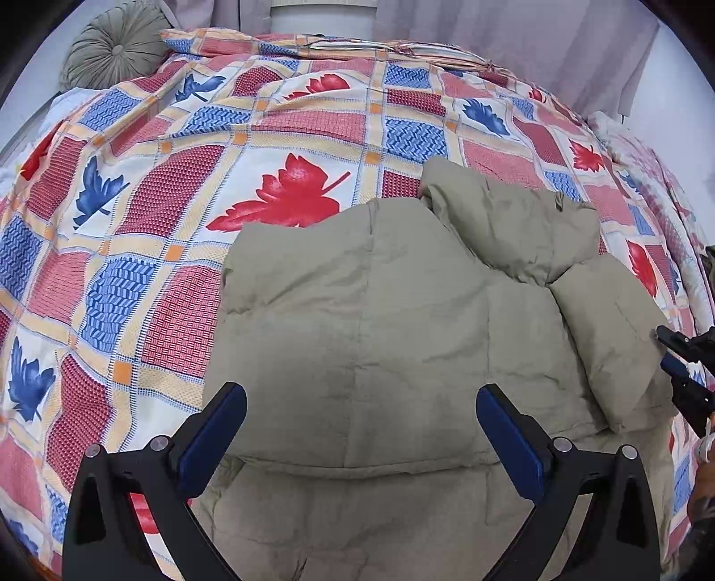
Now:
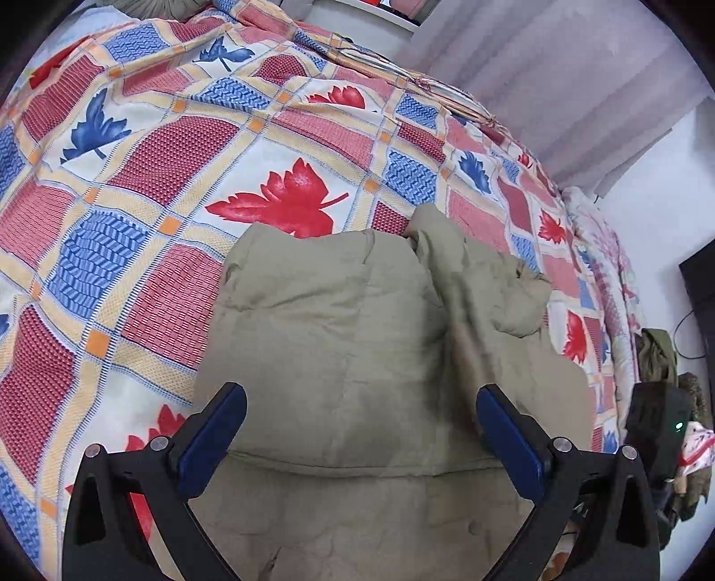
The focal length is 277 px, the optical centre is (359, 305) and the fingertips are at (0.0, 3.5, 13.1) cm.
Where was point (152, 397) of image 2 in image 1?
[178, 414]
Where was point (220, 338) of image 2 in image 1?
[222, 344]
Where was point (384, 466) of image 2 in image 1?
[417, 460]
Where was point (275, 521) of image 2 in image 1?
[300, 529]
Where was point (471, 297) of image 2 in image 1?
[505, 243]
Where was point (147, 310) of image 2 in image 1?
[161, 333]
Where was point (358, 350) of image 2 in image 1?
[368, 327]
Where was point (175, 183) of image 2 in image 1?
[172, 213]
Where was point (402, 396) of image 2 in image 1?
[430, 373]
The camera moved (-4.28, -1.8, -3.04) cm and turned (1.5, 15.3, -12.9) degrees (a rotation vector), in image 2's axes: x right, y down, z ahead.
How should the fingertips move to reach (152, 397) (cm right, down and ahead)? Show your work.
In image 1: (178, 414)
Lens distortion: too large to triangulate
Estimated depth ≈ 14.8 cm
Right of the camera ≈ -14.8 cm
Down from the camera ≈ 6.5 cm
From the fingertips = (right, down, depth) − fingertips = (-14.8, 6.5, 14.8) − (0.0, 3.5, 13.1) = (-14.8, 3.0, 1.7) cm
If I closed now, would that point be between the fingertips? no
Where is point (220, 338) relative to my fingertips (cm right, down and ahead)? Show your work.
In image 1: (222, 344)
Lens distortion: small
Without the rotation = (222, 344) rotated by (-1.5, -15.3, 12.9) degrees = (105, 312)
Disparity in x = 105 − 220 = -115 px
Pixels from centre = 105 − 359 = -254 px
Depth = (focal length × move right − pixels from centre × move ahead) / disparity = (277 × (-4.28) − (-254) × (-3.04)) / (-115) = (-1185.56 − 772.16) / (-115) = -1957.72 / (-115) = 17.0 cm
Right of the camera ≈ -9.5 cm
Down from the camera ≈ 2.2 cm
From the fingertips = (right, down, depth) − fingertips = (-9.5, 2.2, 17.0) − (0.0, 3.5, 13.1) = (-9.5, -1.3, 3.9) cm
If I closed now, would that point be between the fingertips? no
